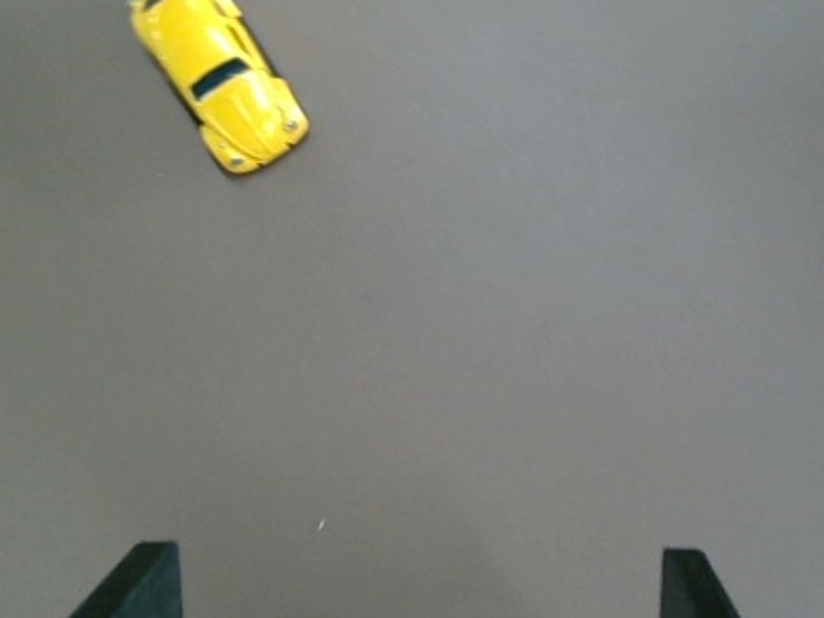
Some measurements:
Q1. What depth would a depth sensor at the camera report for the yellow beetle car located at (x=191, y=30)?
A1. 379 mm.

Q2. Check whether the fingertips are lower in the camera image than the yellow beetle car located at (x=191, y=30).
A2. Yes.

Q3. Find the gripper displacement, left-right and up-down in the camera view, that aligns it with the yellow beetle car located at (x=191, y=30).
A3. Left 122 mm, up 144 mm.

